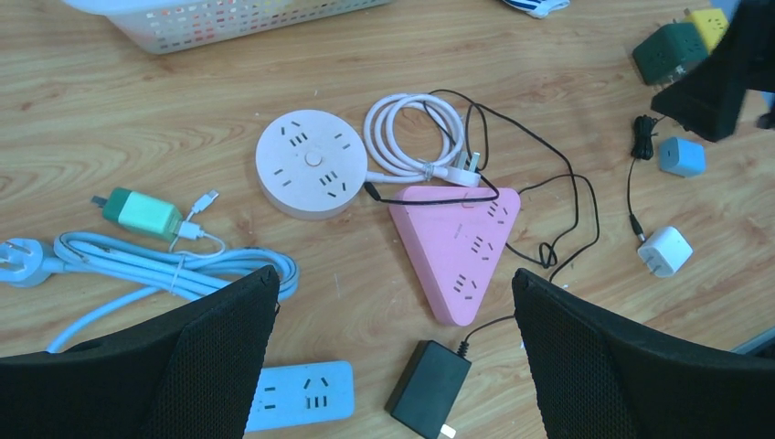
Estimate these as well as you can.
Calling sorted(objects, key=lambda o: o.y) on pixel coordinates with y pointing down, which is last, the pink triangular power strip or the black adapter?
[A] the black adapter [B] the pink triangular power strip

[A]

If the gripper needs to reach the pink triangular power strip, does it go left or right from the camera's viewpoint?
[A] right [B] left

[A]

